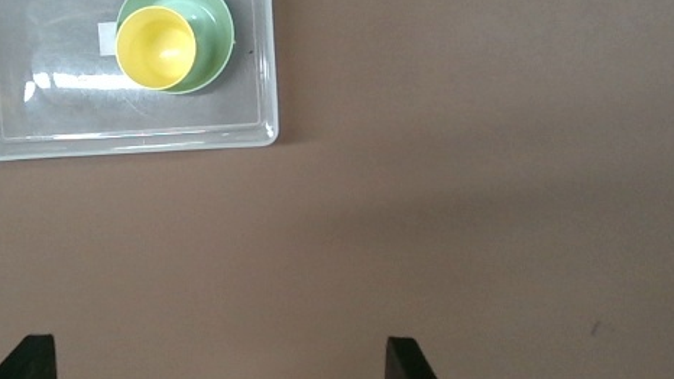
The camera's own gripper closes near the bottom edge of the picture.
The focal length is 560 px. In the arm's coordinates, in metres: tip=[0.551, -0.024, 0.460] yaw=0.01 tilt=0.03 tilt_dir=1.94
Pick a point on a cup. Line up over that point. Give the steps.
Cup: at (154, 48)
Where the gripper would land: (251, 189)
Offset right in the image ~ -0.090 m
Offset up in the image ~ 0.147 m
Image right, in the arm's axes = (cos(yaw), sin(yaw)) = (cos(0.01), sin(0.01)) = (1.000, 0.010)
Image up, in the arm's axes = (-sin(yaw), cos(yaw)) = (-0.010, 1.000)
Move = offset right * image right + offset up * image up = -0.090 * (1.000, 0.010) + 0.147 * (-0.010, 1.000) = (-0.091, 0.146) m
New position = tip + move = (0.551, -0.024) + (-0.091, 0.146) = (0.460, 0.122) m
Length of the move = sqrt((-0.091)**2 + 0.146**2) = 0.172 m
Already lined up (within 0.02 m)? 0.172 >= 0.02, so no
